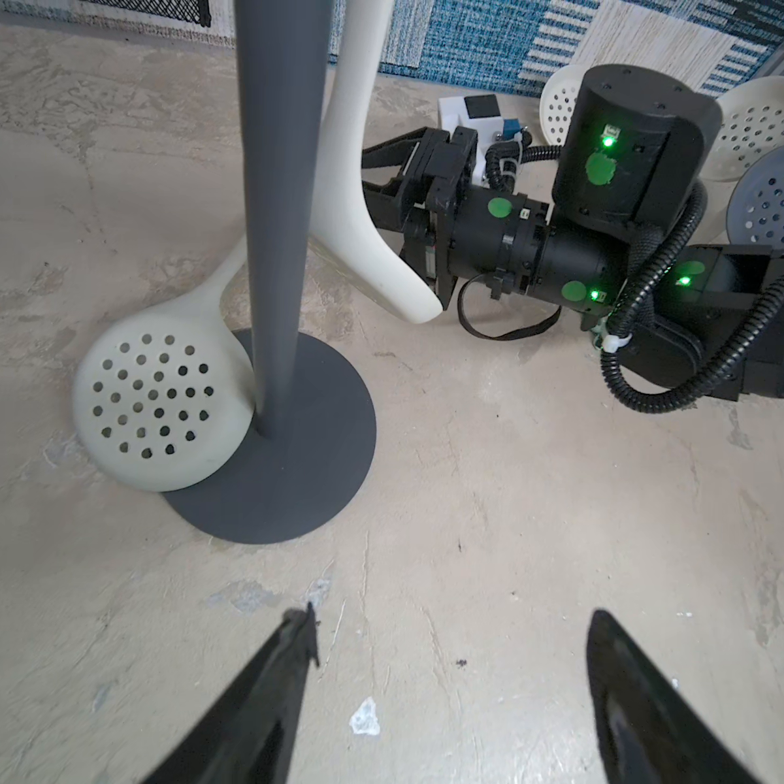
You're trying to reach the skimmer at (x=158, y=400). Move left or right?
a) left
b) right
a
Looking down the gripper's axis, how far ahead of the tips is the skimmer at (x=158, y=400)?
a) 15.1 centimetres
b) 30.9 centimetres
a
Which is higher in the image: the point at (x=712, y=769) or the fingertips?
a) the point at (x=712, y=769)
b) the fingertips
b
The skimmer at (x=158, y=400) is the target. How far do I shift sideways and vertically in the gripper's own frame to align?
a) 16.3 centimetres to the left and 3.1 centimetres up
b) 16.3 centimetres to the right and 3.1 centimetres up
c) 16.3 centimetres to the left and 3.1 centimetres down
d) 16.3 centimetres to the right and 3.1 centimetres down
c
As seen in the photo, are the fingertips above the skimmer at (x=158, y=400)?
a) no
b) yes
a
